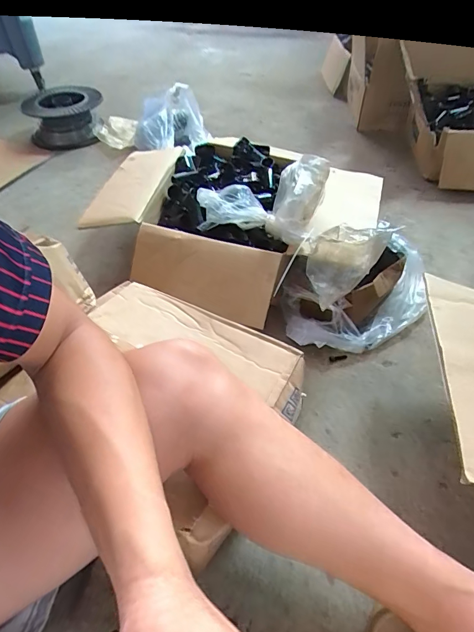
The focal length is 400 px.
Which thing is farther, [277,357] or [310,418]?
[310,418]

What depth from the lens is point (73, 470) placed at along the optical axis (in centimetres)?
28.7

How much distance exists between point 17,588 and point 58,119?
1373mm

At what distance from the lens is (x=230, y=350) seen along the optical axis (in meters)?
0.562

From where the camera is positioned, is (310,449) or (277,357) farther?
(277,357)

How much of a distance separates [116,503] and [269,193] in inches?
25.99

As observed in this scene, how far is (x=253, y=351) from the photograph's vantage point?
0.554 m

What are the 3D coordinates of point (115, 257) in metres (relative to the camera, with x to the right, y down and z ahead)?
(-0.281, -0.136, 0.921)

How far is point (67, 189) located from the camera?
1118 mm

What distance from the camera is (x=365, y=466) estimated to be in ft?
1.889

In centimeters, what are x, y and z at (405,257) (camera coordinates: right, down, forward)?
(29.8, -10.4, 70.7)

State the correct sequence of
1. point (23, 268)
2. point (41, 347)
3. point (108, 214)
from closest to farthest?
point (23, 268) → point (41, 347) → point (108, 214)

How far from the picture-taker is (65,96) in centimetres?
135.4

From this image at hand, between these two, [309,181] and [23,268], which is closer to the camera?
[23,268]

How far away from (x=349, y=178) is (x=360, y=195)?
80 mm

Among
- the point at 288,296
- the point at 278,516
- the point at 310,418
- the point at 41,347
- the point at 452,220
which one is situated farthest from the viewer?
the point at 452,220

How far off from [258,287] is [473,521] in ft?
1.446

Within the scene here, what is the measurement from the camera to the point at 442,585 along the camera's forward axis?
1.250 feet

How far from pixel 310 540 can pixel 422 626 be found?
0.430 ft

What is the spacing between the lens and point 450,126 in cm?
97.0

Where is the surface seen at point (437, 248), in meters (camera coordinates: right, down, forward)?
(0.453, -0.152, 0.903)

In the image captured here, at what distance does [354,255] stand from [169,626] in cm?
51.1

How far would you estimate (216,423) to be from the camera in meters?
0.382
